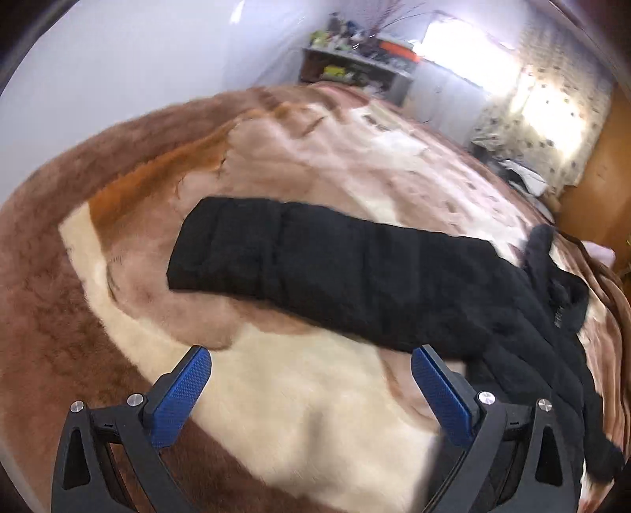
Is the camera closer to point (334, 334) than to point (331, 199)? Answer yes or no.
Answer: Yes.
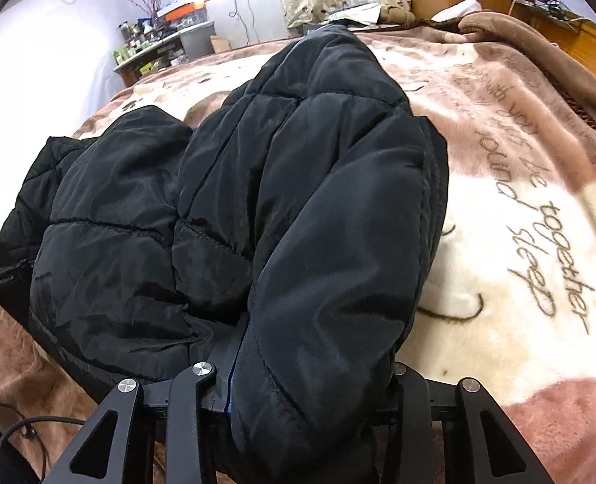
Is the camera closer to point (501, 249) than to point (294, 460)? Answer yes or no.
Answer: No.
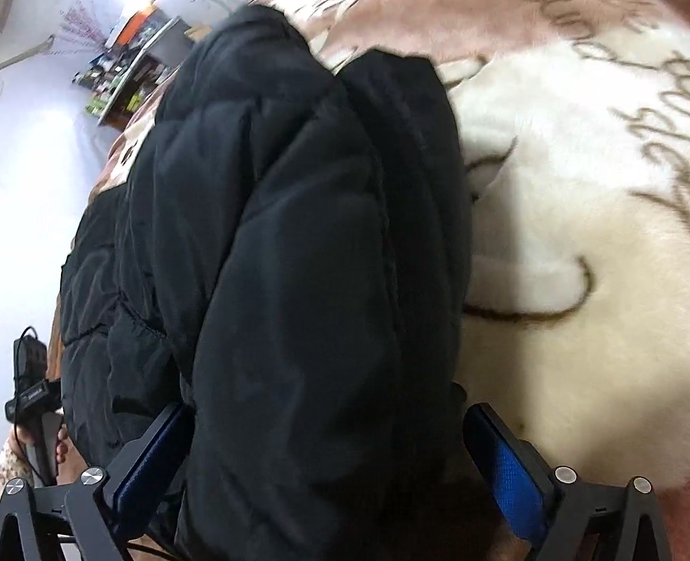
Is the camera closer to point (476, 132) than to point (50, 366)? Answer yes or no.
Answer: Yes.
